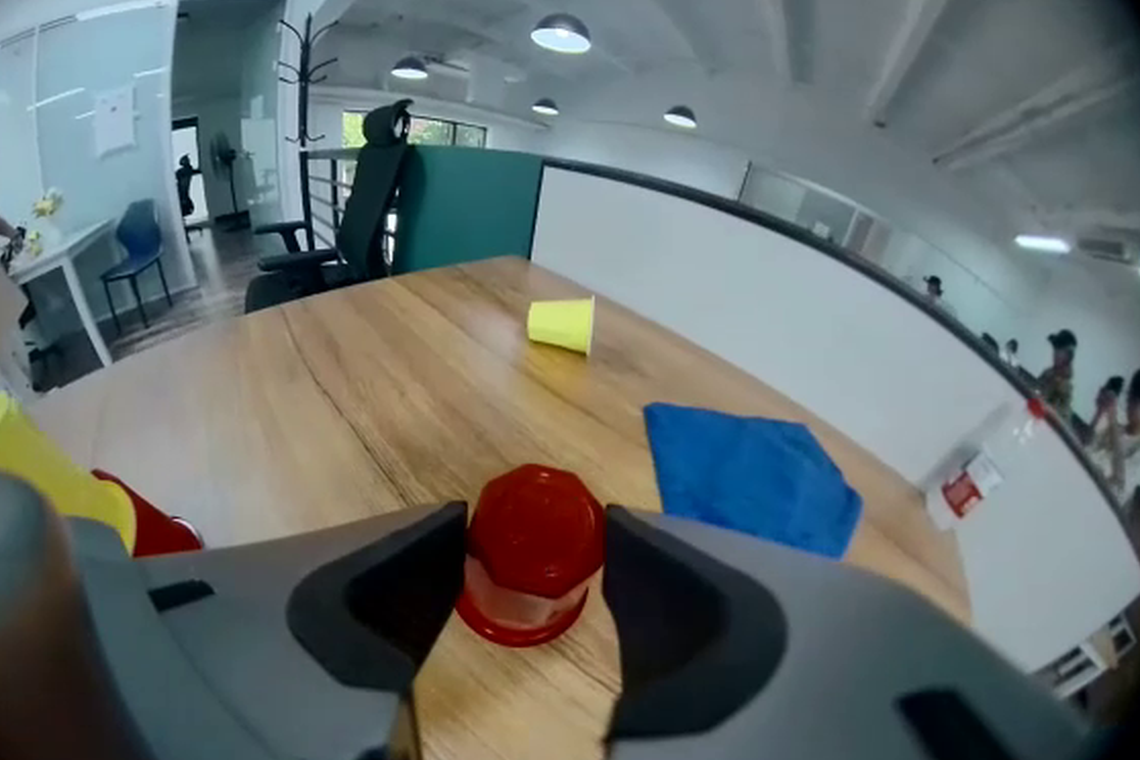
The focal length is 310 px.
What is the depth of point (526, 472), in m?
0.104
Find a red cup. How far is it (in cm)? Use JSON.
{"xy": [536, 534], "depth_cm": 9.2}
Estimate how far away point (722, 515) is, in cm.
21.3
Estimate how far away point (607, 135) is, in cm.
473.7
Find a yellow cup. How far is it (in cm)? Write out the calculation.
Position in the image: (562, 323)
Edges: (528, 326), (591, 326)
Apparent size = 591 − 528 = 63 px
Real size ≈ 7.6 cm
Depth = focal length × real size / apparent size = 310 × 7.6 / 63 = 37.4 cm
